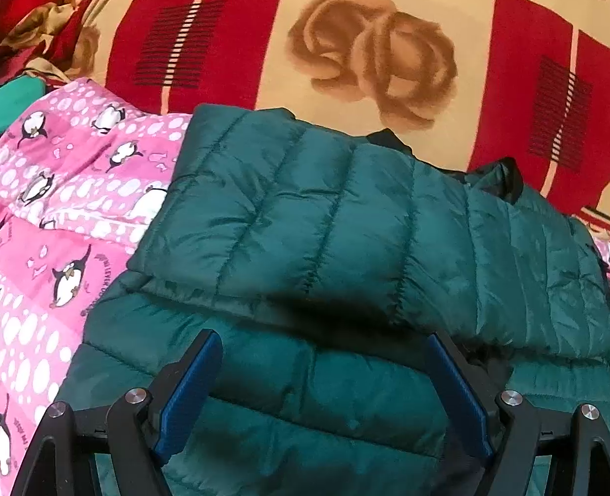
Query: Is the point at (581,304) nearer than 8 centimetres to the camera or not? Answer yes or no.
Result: No.
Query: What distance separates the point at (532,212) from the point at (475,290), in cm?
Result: 17 centimetres.
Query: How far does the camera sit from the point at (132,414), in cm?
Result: 6 centimetres.
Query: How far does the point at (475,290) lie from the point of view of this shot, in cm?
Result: 16 centimetres.
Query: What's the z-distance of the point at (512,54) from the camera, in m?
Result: 0.25 metres.
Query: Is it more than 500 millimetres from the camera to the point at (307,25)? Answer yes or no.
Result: No.
